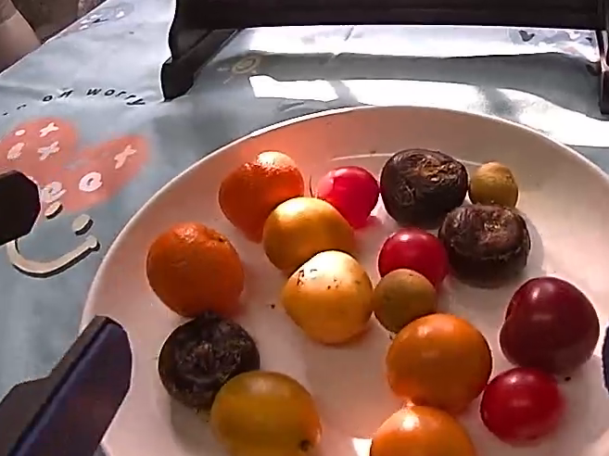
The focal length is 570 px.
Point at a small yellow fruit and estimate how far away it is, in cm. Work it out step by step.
Position in the image: (329, 296)
Opposite edges: (300, 266), (363, 329)
Apparent size = sqrt((363 - 300)^2 + (329 - 266)^2) = 89 px
Physical size: about 3.7 cm
Depth = focal length * physical size / apparent size = 570 * 3.7 / 89 = 23.7 cm
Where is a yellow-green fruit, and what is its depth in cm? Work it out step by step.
Position in the image: (406, 296)
Opposite edges: (373, 312), (430, 282)
Apparent size = sqrt((430 - 373)^2 + (312 - 282)^2) = 64 px
Physical size: about 2.6 cm
Depth = focal length * physical size / apparent size = 570 * 2.6 / 64 = 23.2 cm
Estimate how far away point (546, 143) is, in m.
0.291
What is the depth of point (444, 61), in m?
0.429
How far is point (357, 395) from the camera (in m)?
0.217
